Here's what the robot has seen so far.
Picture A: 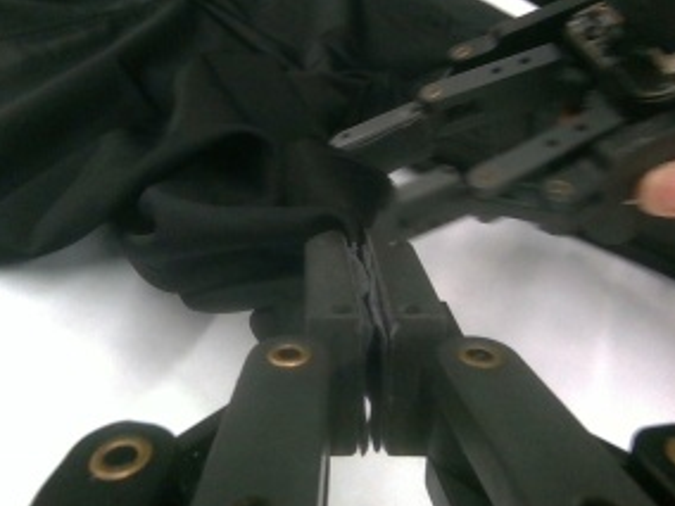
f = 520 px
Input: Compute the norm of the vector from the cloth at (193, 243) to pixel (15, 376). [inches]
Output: 3 inches
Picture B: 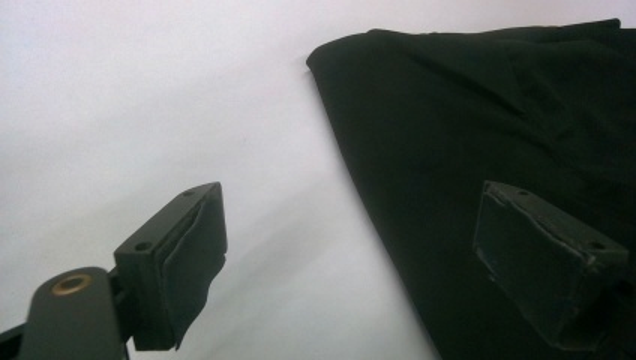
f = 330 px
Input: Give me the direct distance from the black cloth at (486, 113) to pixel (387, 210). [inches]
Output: 4 inches
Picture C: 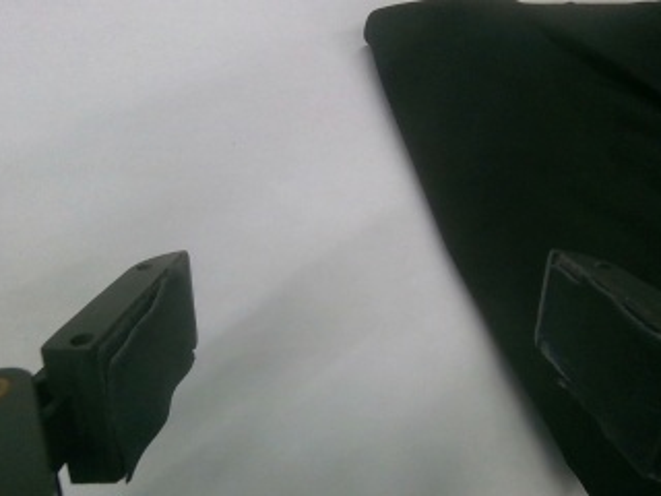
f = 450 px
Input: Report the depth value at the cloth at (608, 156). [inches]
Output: 8 inches
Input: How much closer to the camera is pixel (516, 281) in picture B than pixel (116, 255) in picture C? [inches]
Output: 2 inches
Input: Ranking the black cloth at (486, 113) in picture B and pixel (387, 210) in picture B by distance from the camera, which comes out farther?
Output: the black cloth at (486, 113) in picture B
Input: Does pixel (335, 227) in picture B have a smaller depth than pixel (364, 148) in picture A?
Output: yes
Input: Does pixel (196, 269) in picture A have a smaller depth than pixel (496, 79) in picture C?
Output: yes
